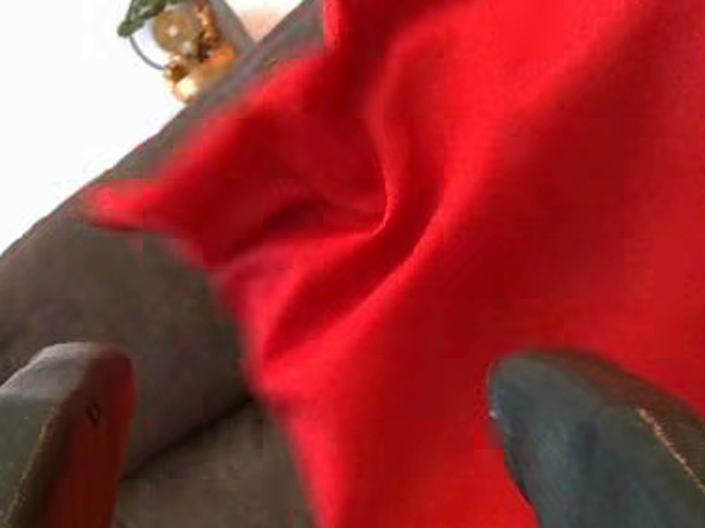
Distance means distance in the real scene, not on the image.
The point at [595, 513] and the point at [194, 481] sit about 56.4 centimetres from each other.
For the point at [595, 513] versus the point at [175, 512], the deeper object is the point at [175, 512].
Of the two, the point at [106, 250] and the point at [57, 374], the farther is the point at [106, 250].
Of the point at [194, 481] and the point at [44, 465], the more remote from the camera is the point at [194, 481].
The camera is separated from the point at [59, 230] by 56.1 centimetres.
